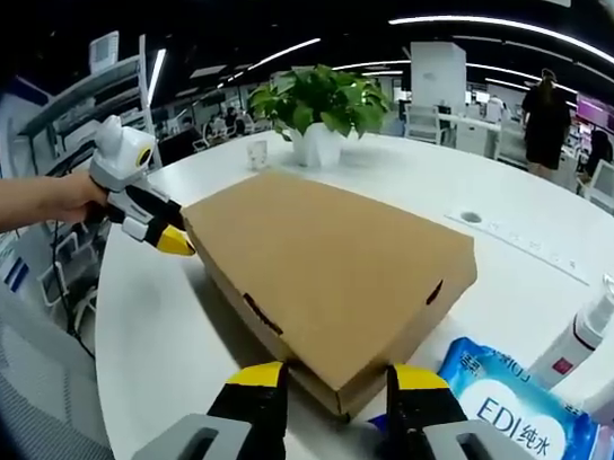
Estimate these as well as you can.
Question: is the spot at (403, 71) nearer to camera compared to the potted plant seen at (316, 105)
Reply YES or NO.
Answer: NO.

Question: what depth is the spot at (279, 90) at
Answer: 48.3 centimetres.

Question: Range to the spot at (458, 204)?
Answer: 39.4 centimetres.

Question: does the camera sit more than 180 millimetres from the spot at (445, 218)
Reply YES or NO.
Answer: YES.

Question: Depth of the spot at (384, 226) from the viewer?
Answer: 17.4 centimetres.

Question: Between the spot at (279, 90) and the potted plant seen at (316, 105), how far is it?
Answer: 10.6 centimetres.

